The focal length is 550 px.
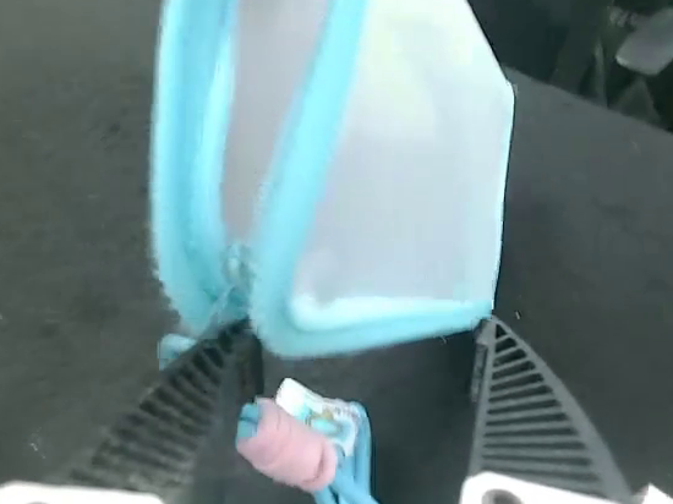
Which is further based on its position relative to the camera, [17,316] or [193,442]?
[17,316]

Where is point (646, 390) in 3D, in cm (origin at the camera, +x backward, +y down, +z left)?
(-24.9, 6.1, -13.7)

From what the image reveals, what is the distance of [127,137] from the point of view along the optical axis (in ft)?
1.098

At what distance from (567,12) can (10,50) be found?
577 millimetres

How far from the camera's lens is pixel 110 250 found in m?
0.272

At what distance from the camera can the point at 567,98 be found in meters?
0.409

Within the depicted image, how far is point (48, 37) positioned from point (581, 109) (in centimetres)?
39.8

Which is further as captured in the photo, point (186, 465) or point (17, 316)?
point (17, 316)

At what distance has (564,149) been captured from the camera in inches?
14.44

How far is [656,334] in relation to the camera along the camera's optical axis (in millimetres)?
271

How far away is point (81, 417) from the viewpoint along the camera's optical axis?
8.44 inches

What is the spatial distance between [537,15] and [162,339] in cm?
60.8

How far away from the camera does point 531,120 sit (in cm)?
38.7

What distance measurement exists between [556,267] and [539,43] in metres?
0.480

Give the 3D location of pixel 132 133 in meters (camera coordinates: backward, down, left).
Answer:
(-0.338, -0.073, 0.126)

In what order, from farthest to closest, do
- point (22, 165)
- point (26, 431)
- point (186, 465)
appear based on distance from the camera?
point (22, 165) → point (26, 431) → point (186, 465)

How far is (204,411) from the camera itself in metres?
0.097

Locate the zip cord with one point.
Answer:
(288, 452)
